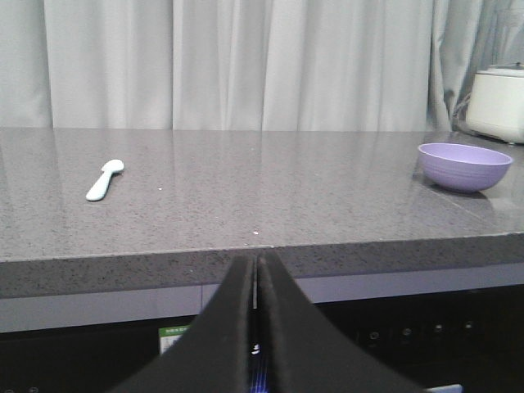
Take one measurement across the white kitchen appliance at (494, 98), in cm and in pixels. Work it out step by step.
Physical size ≈ 18.6 cm
Edge pixels: (494, 65), (494, 137)
Apparent size = 137 − 65 = 72 px
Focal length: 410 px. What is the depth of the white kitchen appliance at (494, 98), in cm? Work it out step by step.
Depth = focal length × physical size ÷ apparent size = 410 × 18.6 ÷ 72 = 105.9 cm
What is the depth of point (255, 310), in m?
0.110
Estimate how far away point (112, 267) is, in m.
0.411
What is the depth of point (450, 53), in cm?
114.1
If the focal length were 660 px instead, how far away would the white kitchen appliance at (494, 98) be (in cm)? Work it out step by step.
Depth = focal length × physical size ÷ apparent size = 660 × 18.6 ÷ 72 = 170.5 cm
